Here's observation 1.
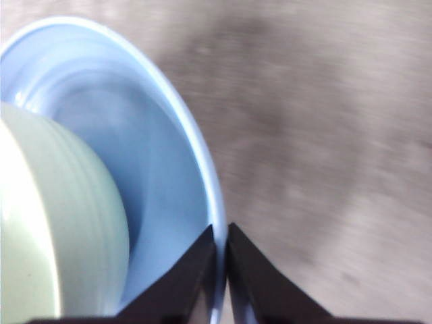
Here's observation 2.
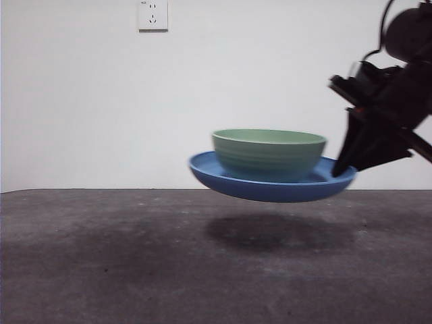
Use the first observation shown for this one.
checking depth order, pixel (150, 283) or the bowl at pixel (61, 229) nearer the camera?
bowl at pixel (61, 229)
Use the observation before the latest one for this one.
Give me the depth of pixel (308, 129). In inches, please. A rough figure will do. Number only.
7
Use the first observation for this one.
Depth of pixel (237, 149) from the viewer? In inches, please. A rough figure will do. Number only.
8
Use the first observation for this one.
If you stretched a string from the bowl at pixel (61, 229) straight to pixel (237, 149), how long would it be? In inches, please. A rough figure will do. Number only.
5
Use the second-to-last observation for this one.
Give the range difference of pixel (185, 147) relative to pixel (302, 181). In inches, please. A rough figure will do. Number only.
-2
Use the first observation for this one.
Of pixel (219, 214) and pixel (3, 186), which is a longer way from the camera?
pixel (3, 186)
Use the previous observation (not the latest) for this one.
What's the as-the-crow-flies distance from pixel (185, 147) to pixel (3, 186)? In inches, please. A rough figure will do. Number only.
4
